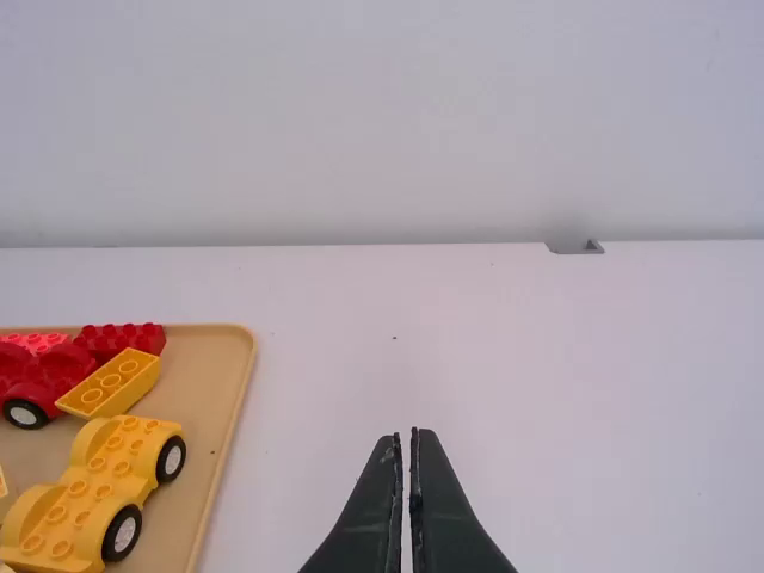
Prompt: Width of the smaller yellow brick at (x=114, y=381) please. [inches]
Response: About 1.4 in.

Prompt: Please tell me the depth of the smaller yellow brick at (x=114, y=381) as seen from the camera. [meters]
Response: About 0.333 m.

